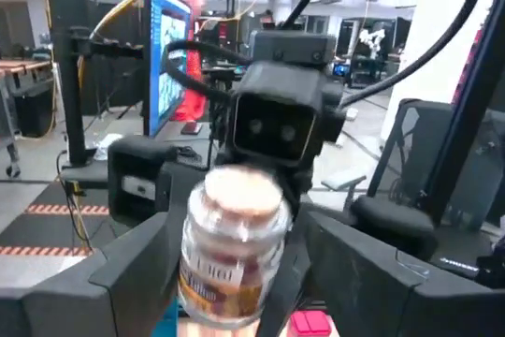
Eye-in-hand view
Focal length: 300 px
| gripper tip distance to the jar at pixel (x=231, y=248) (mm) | 15 |
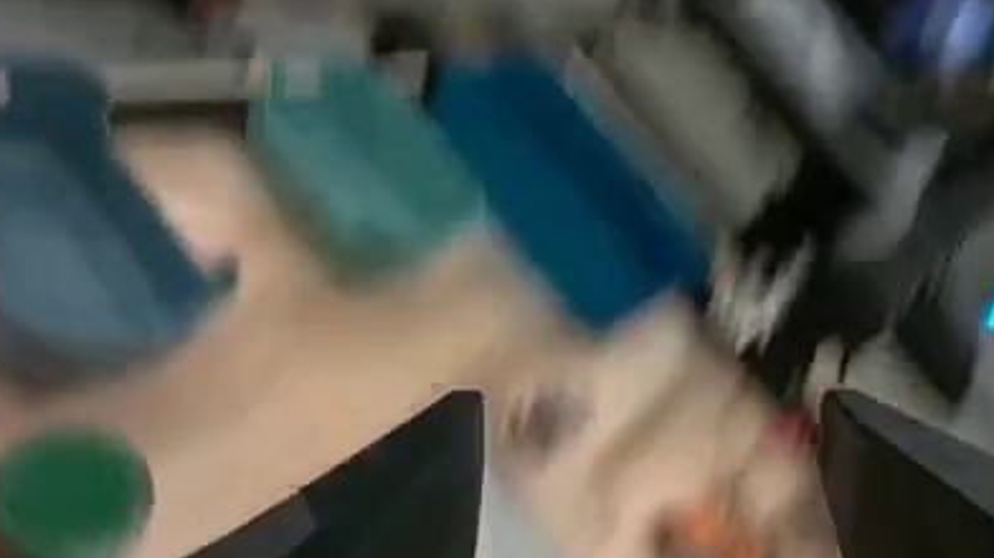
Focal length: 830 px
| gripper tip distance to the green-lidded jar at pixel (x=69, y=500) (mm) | 203 |
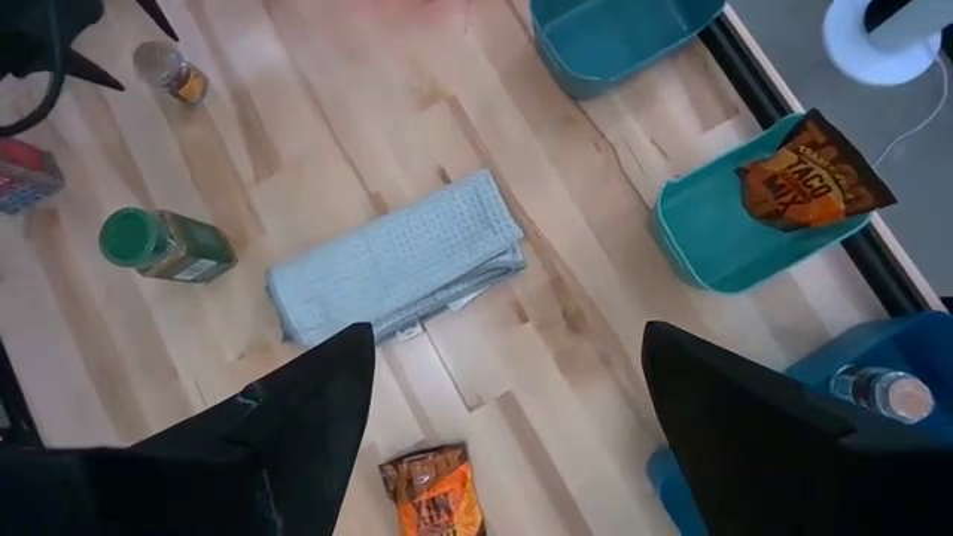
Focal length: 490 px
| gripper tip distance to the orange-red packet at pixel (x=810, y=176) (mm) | 351 |
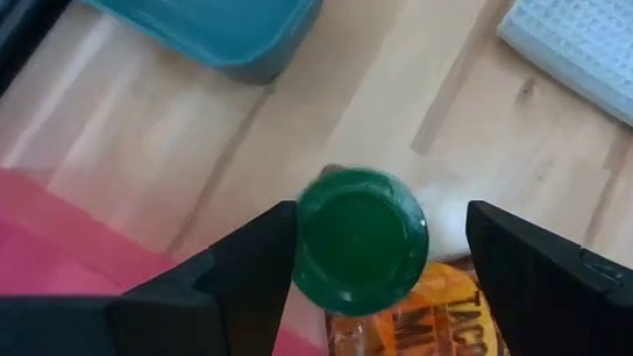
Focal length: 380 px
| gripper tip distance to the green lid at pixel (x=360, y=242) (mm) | 10 |
